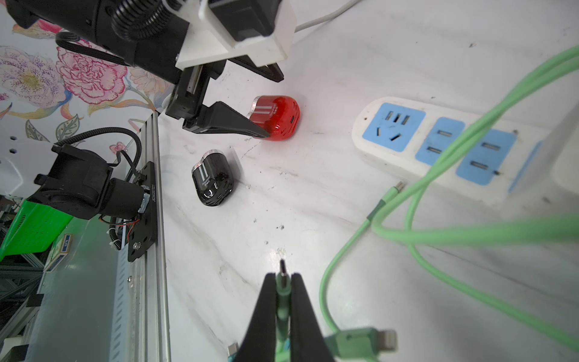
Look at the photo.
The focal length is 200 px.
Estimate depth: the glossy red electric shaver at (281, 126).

approximately 8.9 inches

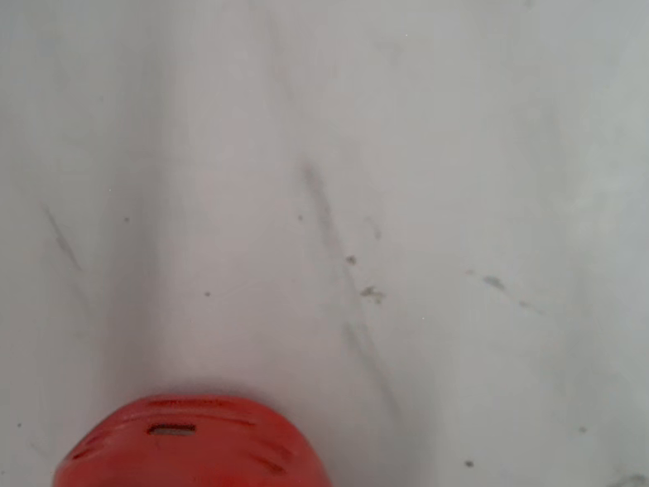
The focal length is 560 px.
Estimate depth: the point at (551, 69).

approximately 3.4 inches

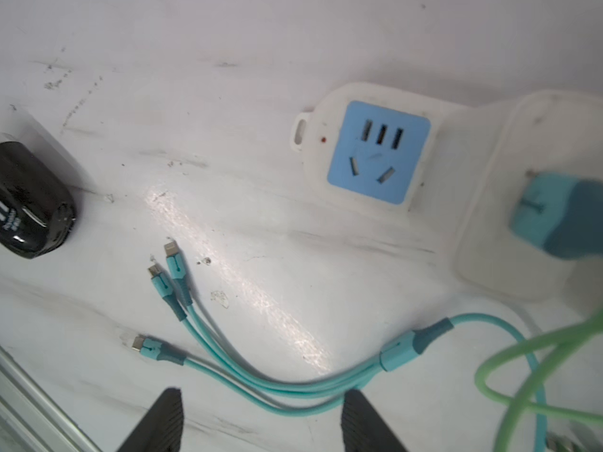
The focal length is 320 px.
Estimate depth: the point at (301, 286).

approximately 7.4 inches

